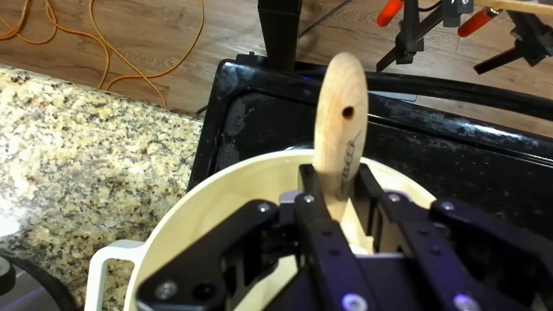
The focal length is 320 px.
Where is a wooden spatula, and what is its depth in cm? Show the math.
Location: (338, 93)
Edge pixels: (314, 134), (365, 139)
Size in the image = √((365 − 314)² + (139 − 134)²) = 51 px
Actual size ≈ 2.4 cm
Depth = focal length × actual size / size in the image = 320 × 2.4 / 51 = 15.1 cm
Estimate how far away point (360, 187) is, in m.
0.154
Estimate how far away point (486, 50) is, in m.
1.224
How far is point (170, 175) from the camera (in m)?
0.383
